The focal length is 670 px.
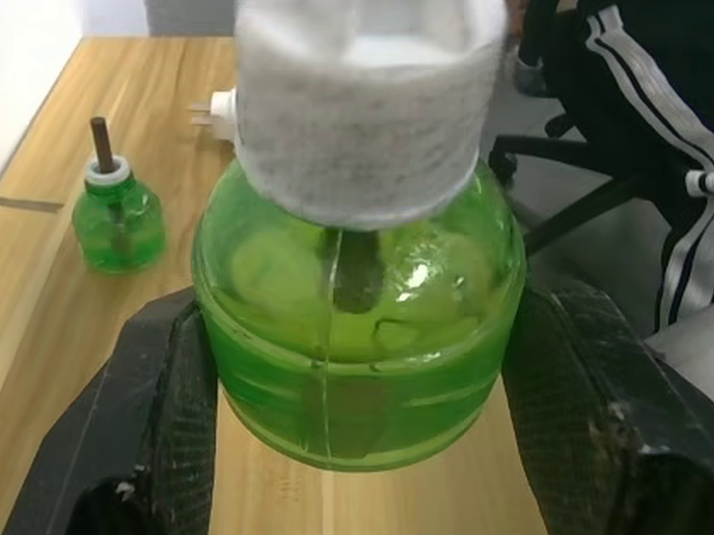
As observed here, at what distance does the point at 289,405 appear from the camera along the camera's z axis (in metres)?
0.085

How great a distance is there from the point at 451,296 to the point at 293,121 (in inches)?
1.12

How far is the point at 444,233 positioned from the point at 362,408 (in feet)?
0.079

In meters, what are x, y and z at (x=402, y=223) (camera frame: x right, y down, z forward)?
(0.005, -0.004, 0.070)

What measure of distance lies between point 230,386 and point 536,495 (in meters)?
0.042

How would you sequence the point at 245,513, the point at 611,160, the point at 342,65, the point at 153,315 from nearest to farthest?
the point at 342,65
the point at 153,315
the point at 245,513
the point at 611,160

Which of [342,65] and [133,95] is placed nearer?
[342,65]

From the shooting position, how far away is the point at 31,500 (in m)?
0.060

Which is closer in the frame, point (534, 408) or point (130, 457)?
point (130, 457)

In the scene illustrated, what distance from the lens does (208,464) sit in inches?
3.34

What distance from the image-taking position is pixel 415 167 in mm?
64

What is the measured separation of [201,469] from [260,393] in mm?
12

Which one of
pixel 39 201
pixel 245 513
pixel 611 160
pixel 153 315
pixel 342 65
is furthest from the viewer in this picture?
pixel 611 160

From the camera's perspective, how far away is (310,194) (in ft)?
0.218

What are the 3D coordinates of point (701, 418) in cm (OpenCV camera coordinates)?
(3.3, 1.5, 6.8)

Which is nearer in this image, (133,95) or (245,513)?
(245,513)

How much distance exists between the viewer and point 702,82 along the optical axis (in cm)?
86.2

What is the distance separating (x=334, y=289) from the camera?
7.5 cm

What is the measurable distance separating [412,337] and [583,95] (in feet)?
3.097

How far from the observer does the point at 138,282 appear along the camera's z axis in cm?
33.4

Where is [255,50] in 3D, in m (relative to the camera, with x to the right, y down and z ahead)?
(-0.009, -0.020, 0.060)

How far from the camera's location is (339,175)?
64mm

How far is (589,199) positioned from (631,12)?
0.247 metres
